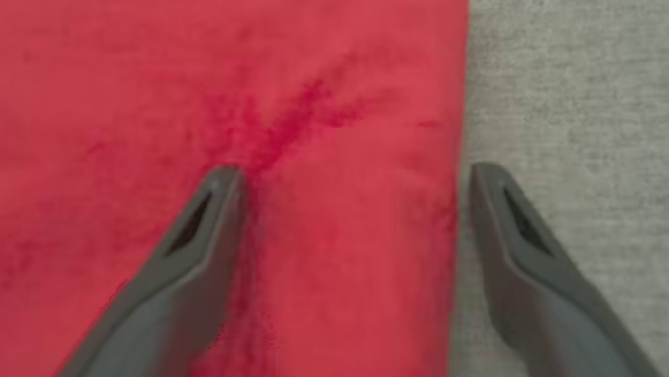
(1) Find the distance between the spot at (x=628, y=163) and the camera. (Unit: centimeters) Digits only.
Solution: 10.6
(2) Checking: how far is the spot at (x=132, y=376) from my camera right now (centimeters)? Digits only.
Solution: 7.0
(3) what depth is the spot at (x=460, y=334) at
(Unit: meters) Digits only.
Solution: 0.098
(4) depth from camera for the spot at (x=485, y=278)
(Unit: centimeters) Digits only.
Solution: 9.5
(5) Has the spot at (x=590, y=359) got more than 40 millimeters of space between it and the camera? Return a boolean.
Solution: True
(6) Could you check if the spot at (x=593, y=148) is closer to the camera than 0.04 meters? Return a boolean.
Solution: False
